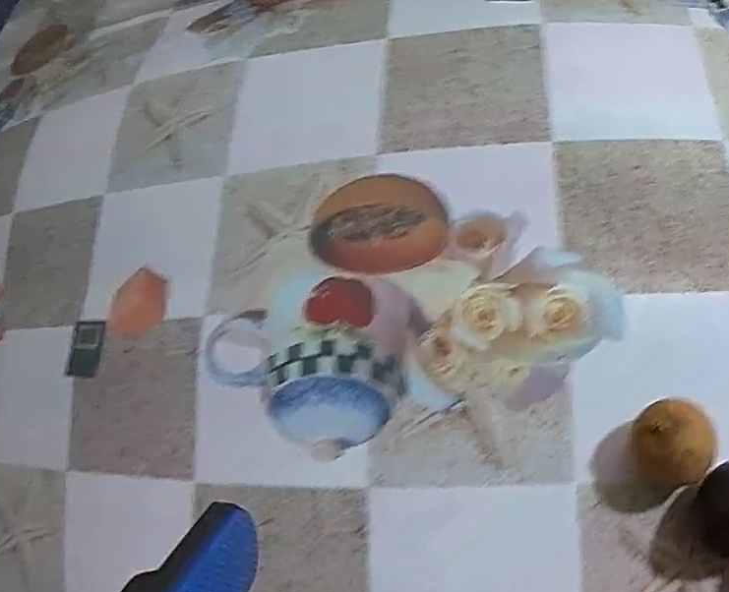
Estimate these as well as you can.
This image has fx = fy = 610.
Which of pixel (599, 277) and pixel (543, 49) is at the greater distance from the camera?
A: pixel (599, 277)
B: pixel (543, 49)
B

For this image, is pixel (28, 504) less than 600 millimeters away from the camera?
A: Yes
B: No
A

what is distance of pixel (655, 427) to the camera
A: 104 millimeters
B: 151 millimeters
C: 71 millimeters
B

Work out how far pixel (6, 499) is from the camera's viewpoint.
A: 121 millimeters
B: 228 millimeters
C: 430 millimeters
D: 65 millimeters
B

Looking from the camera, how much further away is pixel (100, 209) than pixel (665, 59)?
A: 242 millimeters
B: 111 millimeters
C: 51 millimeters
C

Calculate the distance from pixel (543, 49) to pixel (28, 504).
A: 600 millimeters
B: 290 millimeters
B

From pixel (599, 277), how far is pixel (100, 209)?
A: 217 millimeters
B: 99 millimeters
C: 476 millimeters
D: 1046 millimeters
A

